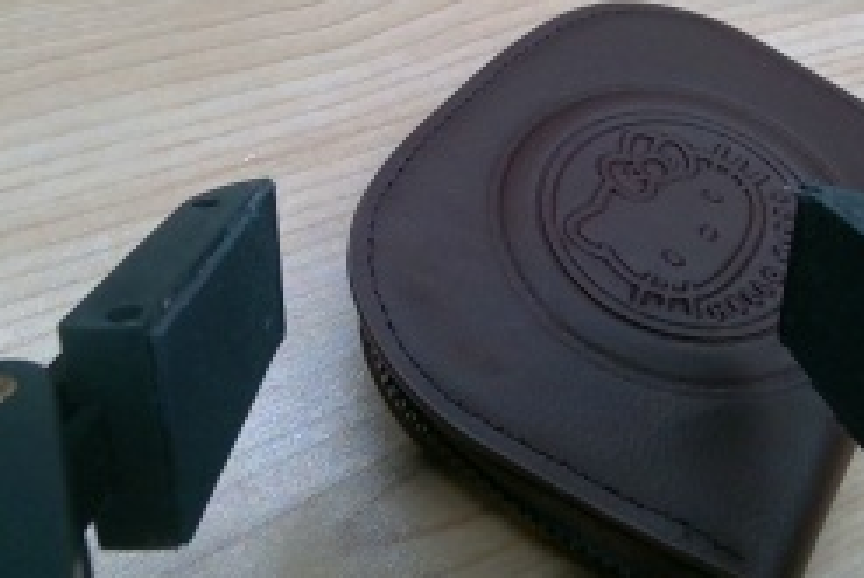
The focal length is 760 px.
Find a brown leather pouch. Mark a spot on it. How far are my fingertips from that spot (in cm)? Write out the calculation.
Where the fingertips would meet: at (526, 236), depth ≈ 11.4 cm
Brown leather pouch: at (571, 222), depth ≈ 12.7 cm
Forward = object depth − fingertip depth = 12.7 − 11.4 = 1.3 cm
Right of the fingertips ≈ 0.9 cm
Down from the fingertips ≈ -0.1 cm
Straight-line distance = √(forward² + right² + down²) = √(1.3² + 0.9² + (-0.1)²) = 1.6 cm
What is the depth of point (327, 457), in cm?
12.5
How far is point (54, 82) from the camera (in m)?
0.173
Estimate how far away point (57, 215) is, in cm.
15.0
